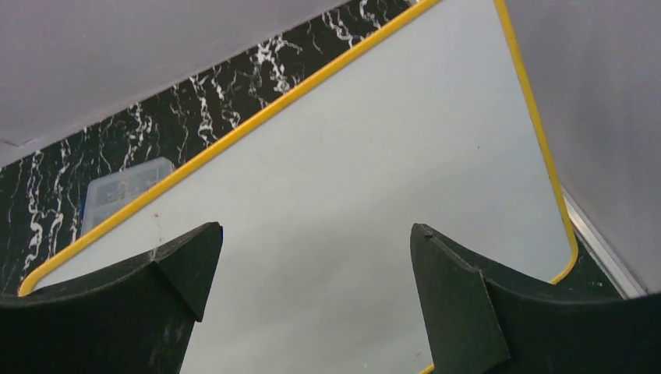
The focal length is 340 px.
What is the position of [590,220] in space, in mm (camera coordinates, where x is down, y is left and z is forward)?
(31, -274, 352)

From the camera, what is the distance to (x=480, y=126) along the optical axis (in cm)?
21.0

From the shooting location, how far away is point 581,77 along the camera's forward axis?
12.28 inches

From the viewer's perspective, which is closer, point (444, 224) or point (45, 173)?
point (444, 224)

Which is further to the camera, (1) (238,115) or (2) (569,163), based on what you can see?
(1) (238,115)

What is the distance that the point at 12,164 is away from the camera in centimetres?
63.7

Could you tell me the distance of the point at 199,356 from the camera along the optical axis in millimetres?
229

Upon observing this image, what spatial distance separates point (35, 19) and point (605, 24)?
2.255 ft

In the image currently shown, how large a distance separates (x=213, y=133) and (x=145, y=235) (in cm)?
37.3

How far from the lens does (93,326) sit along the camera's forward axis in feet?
0.226

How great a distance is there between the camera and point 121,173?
0.478 metres

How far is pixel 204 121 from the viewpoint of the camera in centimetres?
55.1

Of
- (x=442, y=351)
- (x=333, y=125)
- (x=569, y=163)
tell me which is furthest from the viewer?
(x=569, y=163)

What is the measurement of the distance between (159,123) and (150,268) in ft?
1.836

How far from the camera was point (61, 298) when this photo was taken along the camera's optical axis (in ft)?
0.223

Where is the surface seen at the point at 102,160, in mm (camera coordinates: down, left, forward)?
(-51, 394, 578)

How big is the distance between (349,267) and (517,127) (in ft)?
0.468
